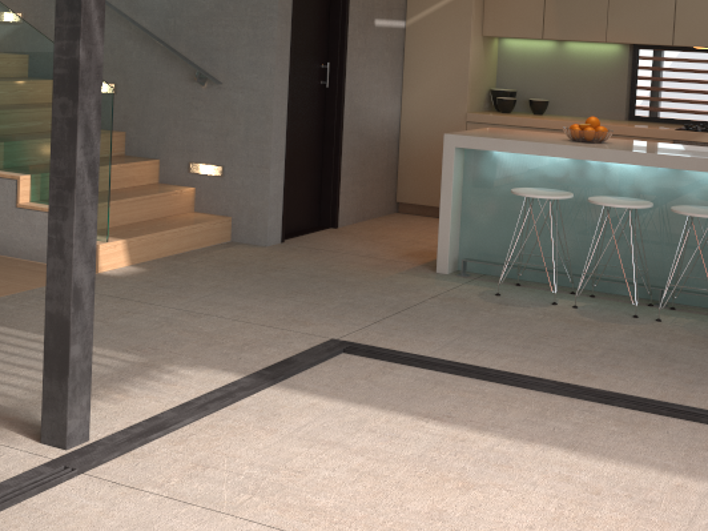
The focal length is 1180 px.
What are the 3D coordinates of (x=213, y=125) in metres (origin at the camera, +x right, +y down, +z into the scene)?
(-1.00, -0.99, 8.28)

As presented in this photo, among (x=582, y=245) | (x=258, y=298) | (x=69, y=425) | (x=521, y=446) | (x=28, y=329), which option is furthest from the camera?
(x=582, y=245)

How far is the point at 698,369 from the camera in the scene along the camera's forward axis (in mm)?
5737

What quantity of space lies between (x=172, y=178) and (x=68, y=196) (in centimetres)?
443

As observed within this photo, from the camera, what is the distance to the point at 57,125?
409 centimetres

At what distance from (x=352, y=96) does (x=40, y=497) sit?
220 inches

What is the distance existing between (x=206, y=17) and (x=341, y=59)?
1.17 meters

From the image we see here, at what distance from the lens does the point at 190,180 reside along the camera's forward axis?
8436mm

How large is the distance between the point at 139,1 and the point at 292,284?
270cm

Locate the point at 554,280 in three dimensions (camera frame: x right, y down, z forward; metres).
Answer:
(1.16, 0.08, 6.91)

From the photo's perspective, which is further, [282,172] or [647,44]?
[647,44]

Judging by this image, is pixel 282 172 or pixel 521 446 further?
pixel 282 172

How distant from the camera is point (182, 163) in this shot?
8.45m

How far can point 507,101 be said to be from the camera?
964cm

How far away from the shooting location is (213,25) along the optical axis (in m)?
8.15

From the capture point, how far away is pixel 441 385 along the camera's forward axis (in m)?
5.34

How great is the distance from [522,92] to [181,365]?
5.44 metres

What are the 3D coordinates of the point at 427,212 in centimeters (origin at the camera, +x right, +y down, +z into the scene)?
(62, -45, 992)

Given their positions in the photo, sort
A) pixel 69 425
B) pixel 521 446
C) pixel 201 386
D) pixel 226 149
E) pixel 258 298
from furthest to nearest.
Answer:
pixel 226 149
pixel 258 298
pixel 201 386
pixel 521 446
pixel 69 425

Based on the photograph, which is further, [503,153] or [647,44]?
[647,44]

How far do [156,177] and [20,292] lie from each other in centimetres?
217

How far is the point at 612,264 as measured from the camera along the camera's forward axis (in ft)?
23.8

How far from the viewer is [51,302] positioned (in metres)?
4.22
